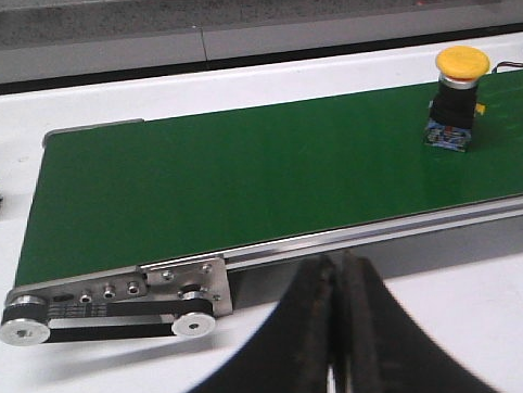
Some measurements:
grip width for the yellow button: 3.6 centimetres
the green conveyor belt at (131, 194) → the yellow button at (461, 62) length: 25.4 centimetres
